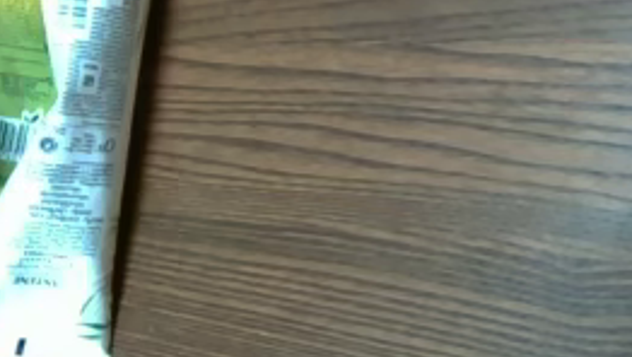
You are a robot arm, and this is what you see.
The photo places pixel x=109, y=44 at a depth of 32.4 centimetres.
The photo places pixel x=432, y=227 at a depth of 28.6 centimetres.
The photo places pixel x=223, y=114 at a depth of 33.7 centimetres.
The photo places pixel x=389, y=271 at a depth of 29.5 centimetres.
